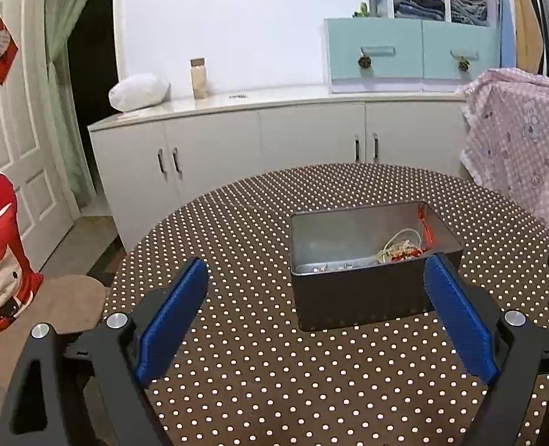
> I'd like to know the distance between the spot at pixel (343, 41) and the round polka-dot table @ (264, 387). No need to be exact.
43 in
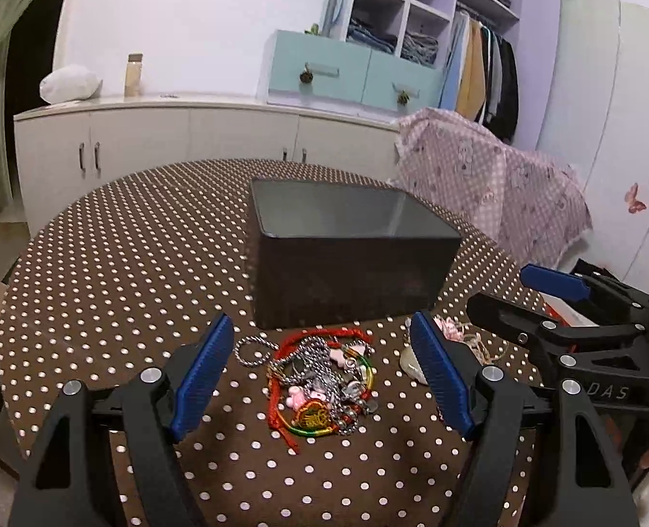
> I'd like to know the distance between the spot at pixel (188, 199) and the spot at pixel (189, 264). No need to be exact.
5 in
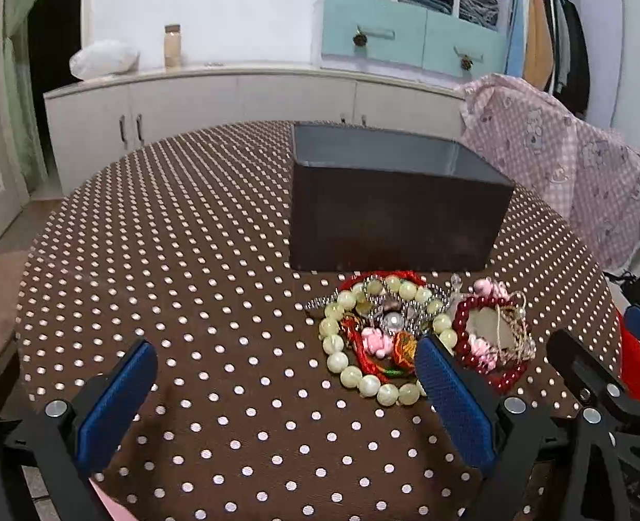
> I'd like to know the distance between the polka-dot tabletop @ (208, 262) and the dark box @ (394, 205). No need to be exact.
5 in
